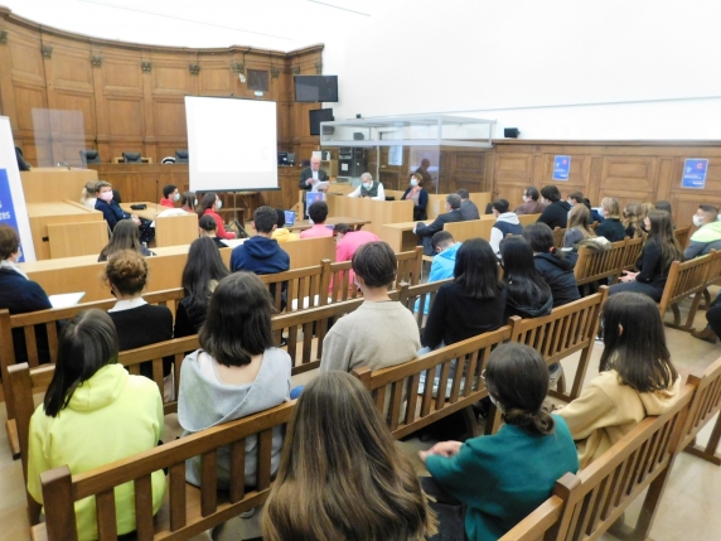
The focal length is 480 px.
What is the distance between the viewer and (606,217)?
4759mm

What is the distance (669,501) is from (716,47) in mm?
5982

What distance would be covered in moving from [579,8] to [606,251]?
15.0ft

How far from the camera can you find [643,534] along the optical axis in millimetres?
1842

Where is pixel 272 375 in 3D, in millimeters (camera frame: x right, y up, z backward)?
(-278, -333, -1528)

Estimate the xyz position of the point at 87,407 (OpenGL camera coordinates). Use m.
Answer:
(-0.75, -0.38, -1.32)

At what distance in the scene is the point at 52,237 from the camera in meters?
4.46

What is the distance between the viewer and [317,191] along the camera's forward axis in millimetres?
8243

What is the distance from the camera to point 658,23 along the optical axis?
6189mm

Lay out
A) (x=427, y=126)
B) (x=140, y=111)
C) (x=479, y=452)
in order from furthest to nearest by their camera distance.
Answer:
(x=140, y=111) → (x=427, y=126) → (x=479, y=452)

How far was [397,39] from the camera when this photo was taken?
31.6ft

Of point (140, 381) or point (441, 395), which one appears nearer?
point (140, 381)

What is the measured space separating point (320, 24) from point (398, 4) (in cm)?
228

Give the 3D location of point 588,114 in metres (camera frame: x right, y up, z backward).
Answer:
(3.37, 2.31, -7.06)

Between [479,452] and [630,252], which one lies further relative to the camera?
[630,252]

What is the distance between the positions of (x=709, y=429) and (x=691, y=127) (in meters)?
4.91

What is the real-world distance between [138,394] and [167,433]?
3.91 feet

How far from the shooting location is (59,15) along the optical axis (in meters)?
9.10

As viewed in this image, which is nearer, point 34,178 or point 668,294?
point 668,294

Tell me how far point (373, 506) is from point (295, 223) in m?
6.03

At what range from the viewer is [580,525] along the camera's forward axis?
4.38 feet

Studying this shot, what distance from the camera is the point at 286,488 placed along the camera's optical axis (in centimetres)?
91

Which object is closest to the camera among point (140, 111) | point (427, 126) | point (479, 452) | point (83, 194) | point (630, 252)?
point (479, 452)
